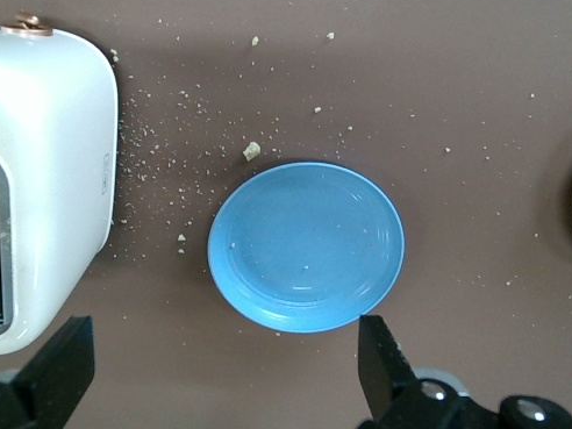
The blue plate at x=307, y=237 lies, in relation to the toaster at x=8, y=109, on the right side of it in the image.
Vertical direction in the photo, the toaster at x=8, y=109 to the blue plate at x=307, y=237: down.
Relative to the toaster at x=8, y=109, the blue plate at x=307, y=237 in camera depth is farther.
